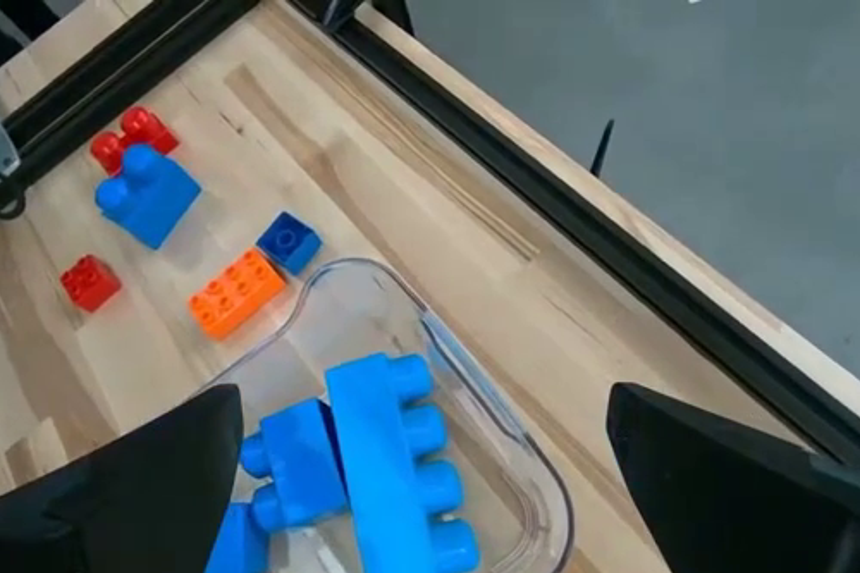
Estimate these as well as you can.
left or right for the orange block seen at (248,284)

left

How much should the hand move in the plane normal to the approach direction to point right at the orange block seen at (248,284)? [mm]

101 millimeters left / 64 millimeters down

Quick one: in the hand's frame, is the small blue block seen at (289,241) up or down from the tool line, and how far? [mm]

37 millimeters down

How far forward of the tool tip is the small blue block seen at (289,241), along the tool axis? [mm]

around 294 millimeters

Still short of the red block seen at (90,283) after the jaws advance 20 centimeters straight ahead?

yes

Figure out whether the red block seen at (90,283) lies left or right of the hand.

left

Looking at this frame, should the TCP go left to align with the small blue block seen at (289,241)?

yes

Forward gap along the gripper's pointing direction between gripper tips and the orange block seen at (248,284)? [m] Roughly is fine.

around 0.28 meters

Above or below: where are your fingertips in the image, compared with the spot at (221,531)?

above

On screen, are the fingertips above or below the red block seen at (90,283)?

below

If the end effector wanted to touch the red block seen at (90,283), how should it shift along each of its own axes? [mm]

233 millimeters left / 75 millimeters down / 316 millimeters forward

